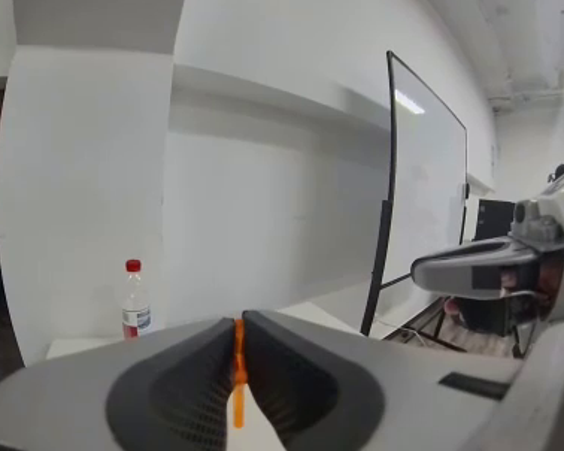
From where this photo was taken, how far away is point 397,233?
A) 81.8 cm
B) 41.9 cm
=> A
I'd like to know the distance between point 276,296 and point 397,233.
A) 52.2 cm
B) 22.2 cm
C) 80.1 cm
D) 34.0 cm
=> A
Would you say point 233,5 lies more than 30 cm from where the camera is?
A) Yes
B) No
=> A
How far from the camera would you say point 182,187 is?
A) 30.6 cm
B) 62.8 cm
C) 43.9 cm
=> B
